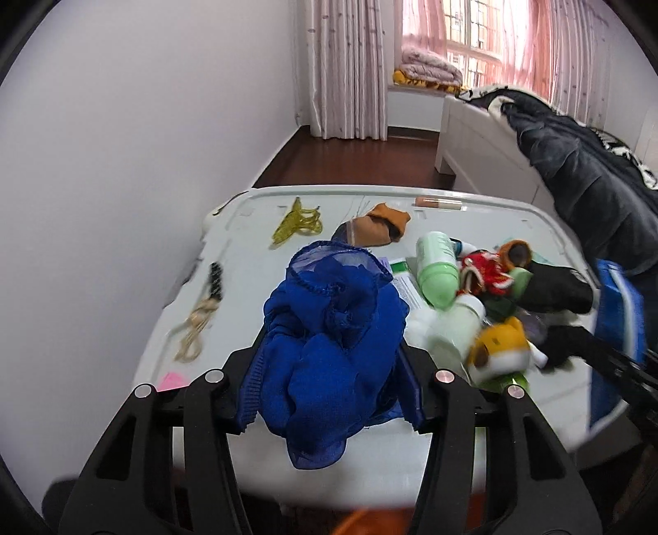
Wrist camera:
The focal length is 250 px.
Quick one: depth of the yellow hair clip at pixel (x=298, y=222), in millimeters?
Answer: 353 millimeters
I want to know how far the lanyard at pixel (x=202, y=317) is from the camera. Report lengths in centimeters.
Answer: 25.1 centimeters
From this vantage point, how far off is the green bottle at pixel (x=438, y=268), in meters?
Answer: 0.248 meters
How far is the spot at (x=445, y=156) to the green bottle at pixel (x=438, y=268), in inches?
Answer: 49.0 inches
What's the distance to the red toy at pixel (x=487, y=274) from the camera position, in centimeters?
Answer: 23.6 centimeters
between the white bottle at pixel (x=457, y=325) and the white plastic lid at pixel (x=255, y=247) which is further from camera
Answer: the white plastic lid
